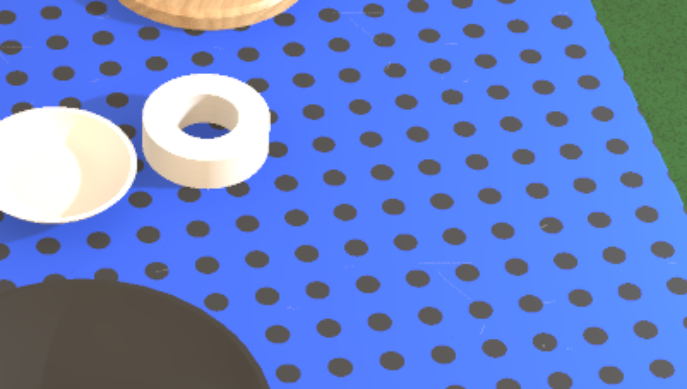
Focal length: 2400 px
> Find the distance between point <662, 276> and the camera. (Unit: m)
I'd estimate 1.139m.
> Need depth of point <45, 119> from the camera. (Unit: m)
The depth is 1.172m.
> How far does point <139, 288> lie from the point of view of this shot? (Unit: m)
About 1.062m.
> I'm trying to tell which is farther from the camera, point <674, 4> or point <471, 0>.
Point <674, 4> is more distant.
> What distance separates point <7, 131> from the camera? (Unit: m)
The depth is 1.164m.
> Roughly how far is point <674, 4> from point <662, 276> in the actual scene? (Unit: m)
Roughly 1.520m in a straight line.
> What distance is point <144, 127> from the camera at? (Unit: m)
Somewhere near 1.162m.
